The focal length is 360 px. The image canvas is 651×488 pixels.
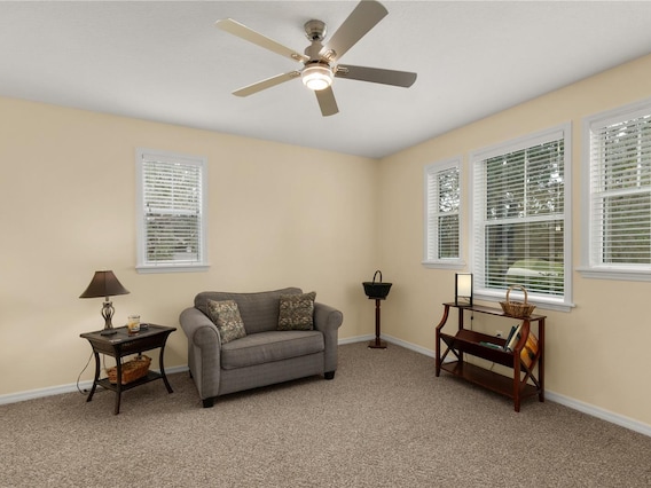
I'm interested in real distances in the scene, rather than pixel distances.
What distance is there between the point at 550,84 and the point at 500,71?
57 centimetres

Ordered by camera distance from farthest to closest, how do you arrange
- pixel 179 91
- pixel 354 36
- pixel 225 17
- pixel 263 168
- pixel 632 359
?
1. pixel 263 168
2. pixel 179 91
3. pixel 632 359
4. pixel 225 17
5. pixel 354 36

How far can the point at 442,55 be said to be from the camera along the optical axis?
2.53 m

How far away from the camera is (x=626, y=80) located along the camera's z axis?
8.62 ft

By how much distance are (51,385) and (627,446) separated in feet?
15.5

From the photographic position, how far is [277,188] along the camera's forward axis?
15.2 ft

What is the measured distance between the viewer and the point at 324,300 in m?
4.97

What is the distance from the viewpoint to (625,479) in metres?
2.05

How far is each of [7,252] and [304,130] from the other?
305 cm

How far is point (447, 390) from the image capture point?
11.1 feet

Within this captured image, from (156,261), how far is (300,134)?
2.17 meters

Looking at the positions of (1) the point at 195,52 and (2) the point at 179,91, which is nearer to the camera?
(1) the point at 195,52

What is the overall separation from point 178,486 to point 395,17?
300 cm

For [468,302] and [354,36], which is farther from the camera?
[468,302]

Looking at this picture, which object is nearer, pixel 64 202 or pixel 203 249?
pixel 64 202

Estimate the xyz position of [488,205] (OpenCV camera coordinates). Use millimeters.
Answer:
(1758, -412, 3813)

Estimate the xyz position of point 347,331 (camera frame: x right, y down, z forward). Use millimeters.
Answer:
(325, 1257, 5152)

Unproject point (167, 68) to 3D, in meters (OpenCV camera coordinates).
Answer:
(-1.19, -1.33, 2.76)

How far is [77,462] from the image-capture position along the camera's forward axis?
234 centimetres

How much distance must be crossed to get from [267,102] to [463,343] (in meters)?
2.99

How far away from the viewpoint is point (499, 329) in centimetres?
362

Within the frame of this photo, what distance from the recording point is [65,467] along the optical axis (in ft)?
7.49

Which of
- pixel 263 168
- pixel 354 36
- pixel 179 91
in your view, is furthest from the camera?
pixel 263 168
